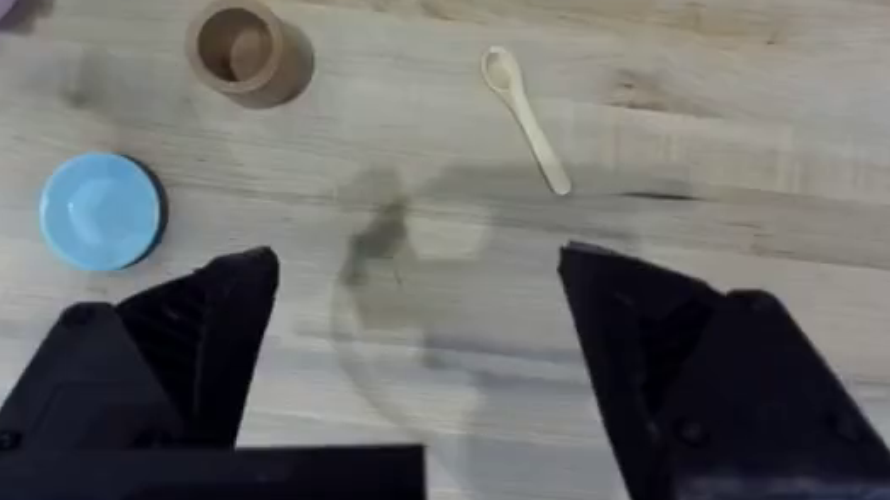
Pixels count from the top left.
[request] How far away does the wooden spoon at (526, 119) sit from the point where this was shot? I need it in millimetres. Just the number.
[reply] 424
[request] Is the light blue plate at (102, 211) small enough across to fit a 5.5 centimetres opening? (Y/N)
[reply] N.
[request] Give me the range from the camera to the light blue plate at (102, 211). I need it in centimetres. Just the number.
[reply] 42
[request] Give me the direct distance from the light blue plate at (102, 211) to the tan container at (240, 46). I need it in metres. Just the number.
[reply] 0.14
